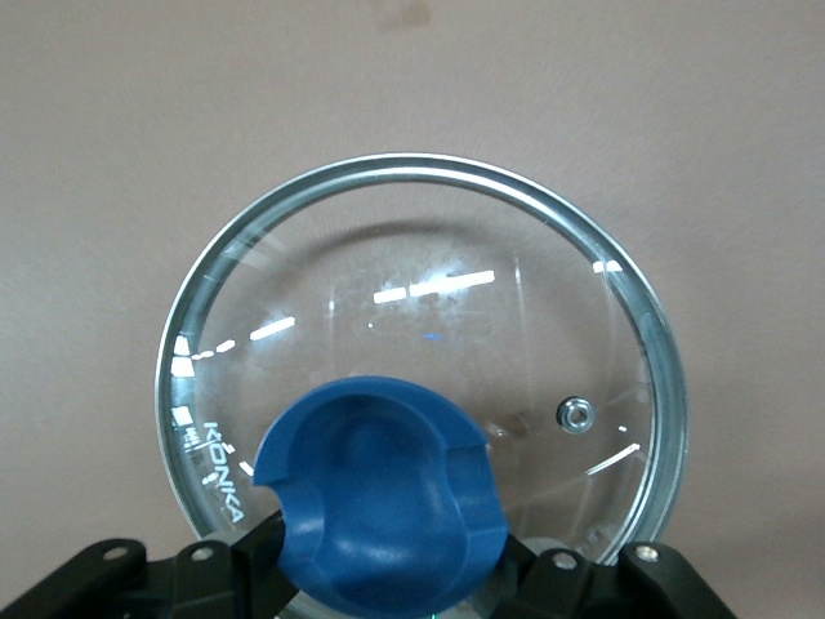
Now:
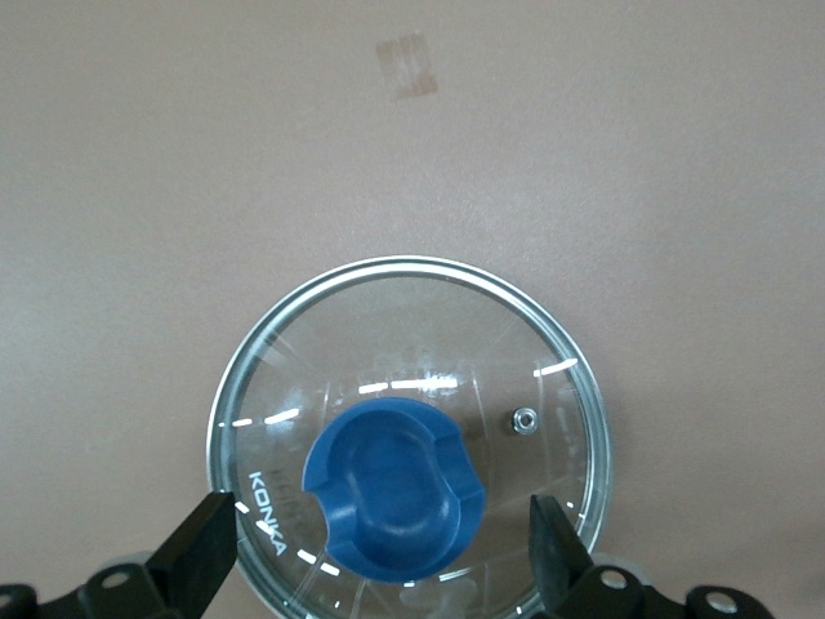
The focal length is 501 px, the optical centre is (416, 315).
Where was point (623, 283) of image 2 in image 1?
[637, 236]
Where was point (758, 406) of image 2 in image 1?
[787, 374]
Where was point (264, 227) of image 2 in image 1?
[237, 175]
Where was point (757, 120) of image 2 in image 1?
[792, 52]
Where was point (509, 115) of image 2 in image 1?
[511, 49]
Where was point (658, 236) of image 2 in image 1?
[676, 184]
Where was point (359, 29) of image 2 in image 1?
out of view
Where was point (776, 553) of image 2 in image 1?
[806, 538]
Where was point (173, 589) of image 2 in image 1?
on the gripper
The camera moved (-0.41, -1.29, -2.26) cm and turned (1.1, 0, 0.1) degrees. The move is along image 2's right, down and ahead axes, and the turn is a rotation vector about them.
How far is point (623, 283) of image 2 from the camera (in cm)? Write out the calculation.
Same point in image 1: (637, 236)
Lens distortion: small
With the camera's turn undone = (637, 236) rotated by (-1.1, 0, -0.1) degrees = (636, 245)
Shift in y = 245 − 283 = -38 px
Pixels from centre = 245 − 315 = -70 px
Depth = (focal length × move down − pixels from centre × move ahead) ÷ shift = (501 × (-1.29) − (-70) × (-2.26)) ÷ (-38) = (-646.29 − 158.2) ÷ (-38) = -804.49 ÷ (-38) = 21.2 cm
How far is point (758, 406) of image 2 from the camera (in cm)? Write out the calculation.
Same point in image 1: (787, 374)
Lens distortion: small
With the camera's turn undone = (787, 374) rotated by (-1.1, 0, -0.1) degrees = (788, 383)
Shift in x = 788 − 758 = 30 px
Pixels from centre = 788 − 416 = 372 px
Depth = (focal length × move right − pixels from centre × move ahead) ÷ shift = (501 × (-0.41) − 372 × (-2.26)) ÷ 30 = (-205.41 − (-840.72)) ÷ 30 = 635.31 ÷ 30 = 21.2 cm
